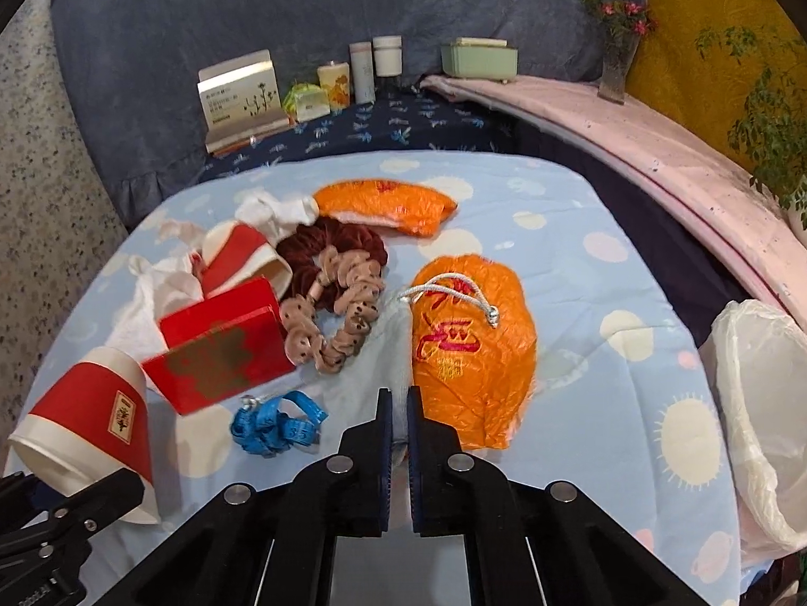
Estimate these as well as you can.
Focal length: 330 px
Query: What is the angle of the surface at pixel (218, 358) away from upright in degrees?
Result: 7 degrees
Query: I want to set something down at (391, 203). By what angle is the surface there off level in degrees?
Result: 21 degrees
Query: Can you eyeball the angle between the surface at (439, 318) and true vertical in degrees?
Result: 80 degrees
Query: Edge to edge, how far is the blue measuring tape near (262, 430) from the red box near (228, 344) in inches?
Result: 1.1 in
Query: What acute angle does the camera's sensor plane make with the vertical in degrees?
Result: 46 degrees
